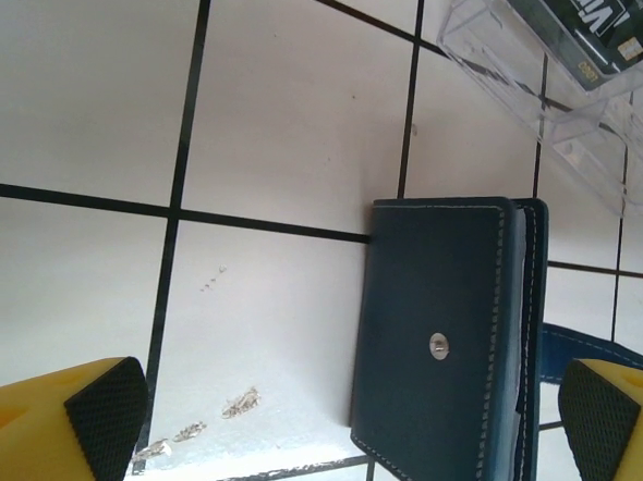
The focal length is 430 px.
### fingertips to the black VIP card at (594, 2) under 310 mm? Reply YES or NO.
YES

